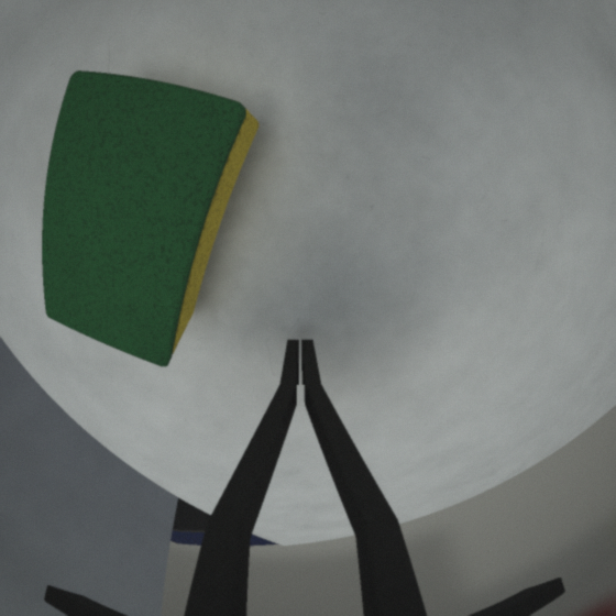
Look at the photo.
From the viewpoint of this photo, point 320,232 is 4.6 inches away.
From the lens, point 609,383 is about 9.2 inches away.
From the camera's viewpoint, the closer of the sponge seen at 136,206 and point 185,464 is the sponge seen at 136,206.
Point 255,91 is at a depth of 3.4 inches.
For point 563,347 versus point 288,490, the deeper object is point 288,490.
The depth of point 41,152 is 3.2 inches.
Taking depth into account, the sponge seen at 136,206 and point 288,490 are 10.9 inches apart.
